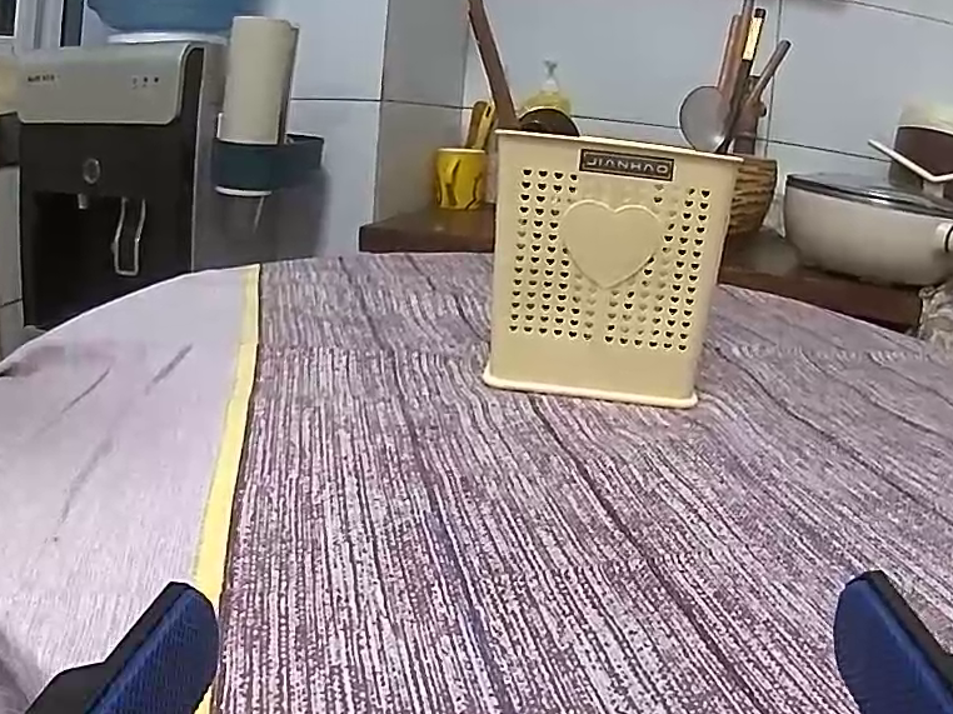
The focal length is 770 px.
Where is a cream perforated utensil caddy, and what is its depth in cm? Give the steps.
Location: (610, 234)
Endpoints: (494, 256), (715, 281)
Apparent size = √((715 − 494)² + (281 − 256)²) = 222 px
True size ≈ 13.1 cm
Depth = focal length × true size / apparent size = 770 × 13.1 / 222 = 45.4 cm
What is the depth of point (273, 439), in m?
0.365
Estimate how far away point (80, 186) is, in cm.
90.4
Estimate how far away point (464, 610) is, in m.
0.255
